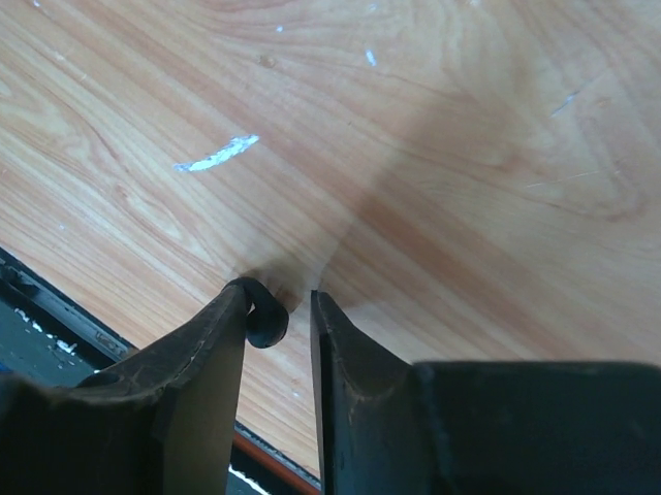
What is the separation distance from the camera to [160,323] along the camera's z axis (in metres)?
0.184

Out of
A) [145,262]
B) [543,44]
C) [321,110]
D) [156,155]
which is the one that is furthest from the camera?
[145,262]

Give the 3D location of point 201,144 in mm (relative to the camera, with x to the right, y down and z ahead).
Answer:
(-40, -32, 136)

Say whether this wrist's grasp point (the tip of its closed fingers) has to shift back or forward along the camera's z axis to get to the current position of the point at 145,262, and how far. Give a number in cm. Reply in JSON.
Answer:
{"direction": "forward", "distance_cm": 2.0}

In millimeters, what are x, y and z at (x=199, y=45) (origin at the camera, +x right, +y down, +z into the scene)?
(-37, -57, 121)

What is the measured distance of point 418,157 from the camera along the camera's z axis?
11.9cm

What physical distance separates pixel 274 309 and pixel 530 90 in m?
0.101

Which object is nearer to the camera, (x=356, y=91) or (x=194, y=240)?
(x=356, y=91)

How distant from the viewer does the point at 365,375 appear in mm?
75

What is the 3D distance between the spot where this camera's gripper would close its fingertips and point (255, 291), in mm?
10

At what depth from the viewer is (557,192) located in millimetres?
113

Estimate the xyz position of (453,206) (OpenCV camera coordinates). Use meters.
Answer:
(0.033, -0.011, 0.122)

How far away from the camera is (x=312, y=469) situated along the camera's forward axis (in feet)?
0.650

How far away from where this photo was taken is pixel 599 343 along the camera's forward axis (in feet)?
0.425

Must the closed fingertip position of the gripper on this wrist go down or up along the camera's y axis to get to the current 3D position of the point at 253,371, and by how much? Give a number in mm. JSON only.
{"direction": "down", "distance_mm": 34}

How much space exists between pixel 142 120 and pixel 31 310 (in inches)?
5.72

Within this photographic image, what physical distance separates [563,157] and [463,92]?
28 millimetres

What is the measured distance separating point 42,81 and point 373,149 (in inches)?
4.55

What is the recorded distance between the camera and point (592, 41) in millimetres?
97

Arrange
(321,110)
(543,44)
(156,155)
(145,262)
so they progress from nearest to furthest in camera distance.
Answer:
(543,44) < (321,110) < (156,155) < (145,262)

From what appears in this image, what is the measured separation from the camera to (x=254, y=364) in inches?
7.01

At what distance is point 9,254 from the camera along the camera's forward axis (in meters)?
0.194

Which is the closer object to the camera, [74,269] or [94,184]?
[94,184]

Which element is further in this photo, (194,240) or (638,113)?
(194,240)

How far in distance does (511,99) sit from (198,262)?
113 millimetres

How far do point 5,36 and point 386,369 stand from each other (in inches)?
6.34

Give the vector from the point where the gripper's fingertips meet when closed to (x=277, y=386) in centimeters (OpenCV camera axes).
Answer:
(-0.4, 4.0, 3.2)
